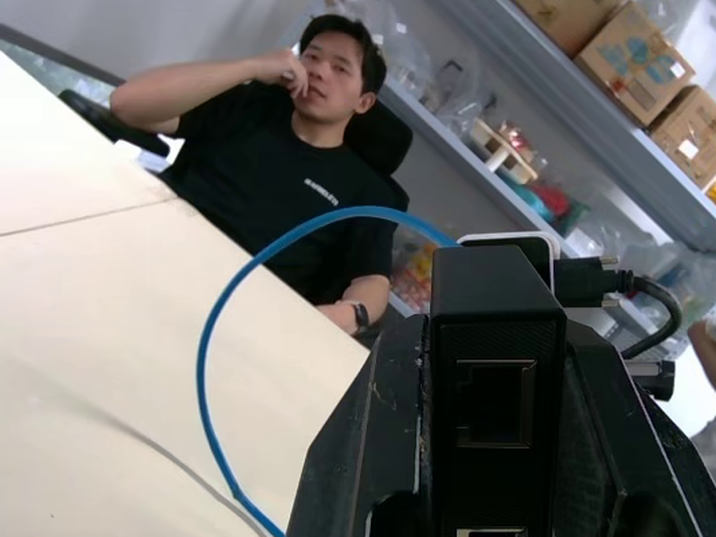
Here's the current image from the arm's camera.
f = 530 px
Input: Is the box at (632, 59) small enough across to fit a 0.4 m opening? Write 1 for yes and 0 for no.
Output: 1
